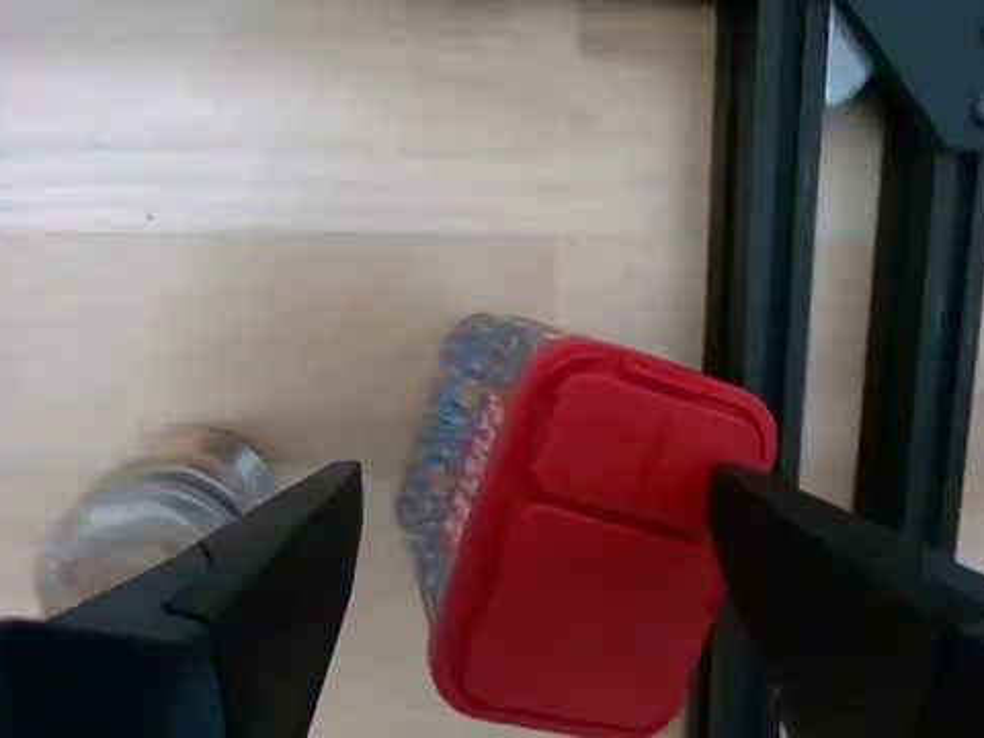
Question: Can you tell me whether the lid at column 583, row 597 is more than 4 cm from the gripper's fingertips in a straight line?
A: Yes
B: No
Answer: B

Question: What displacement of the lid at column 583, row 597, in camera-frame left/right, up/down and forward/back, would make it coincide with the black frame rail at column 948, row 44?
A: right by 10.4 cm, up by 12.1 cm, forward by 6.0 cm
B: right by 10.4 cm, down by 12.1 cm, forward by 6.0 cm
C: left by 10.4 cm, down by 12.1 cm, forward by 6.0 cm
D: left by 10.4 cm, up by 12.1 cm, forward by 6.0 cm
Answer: A

